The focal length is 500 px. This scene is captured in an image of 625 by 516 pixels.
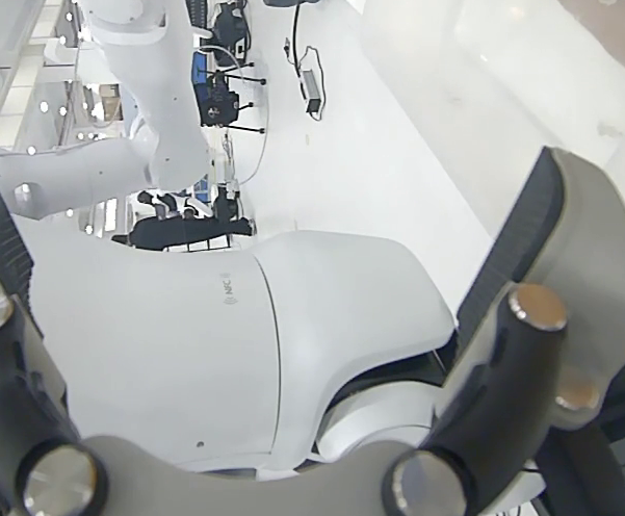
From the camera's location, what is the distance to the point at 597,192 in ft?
0.312

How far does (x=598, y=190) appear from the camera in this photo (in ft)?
0.312

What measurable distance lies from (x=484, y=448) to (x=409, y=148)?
1875mm

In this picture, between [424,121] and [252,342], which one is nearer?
[424,121]

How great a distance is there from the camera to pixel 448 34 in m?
0.483

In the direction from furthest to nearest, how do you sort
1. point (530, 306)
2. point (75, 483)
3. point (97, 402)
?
point (97, 402)
point (530, 306)
point (75, 483)

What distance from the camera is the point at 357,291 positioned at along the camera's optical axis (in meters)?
0.538

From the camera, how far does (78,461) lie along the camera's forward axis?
0.204 ft

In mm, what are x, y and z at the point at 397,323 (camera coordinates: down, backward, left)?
(61, -539, -91)

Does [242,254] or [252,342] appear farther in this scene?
[242,254]

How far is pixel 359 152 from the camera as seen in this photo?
2258mm

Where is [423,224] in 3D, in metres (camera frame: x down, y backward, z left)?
(-0.130, -1.868, -0.421)

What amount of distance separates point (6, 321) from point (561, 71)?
410 millimetres

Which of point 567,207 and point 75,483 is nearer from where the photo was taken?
point 75,483

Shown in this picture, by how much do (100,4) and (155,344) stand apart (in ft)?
1.104

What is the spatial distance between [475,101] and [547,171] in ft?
1.308

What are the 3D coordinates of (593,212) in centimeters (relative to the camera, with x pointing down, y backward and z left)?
(-0.8, -9.3, -5.0)

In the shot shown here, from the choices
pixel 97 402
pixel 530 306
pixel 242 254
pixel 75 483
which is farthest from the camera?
pixel 242 254

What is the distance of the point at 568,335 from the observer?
90 millimetres

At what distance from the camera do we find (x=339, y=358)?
503 millimetres

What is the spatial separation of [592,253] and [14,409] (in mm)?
95

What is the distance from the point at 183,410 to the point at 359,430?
166 millimetres

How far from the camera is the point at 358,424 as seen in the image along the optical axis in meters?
0.515
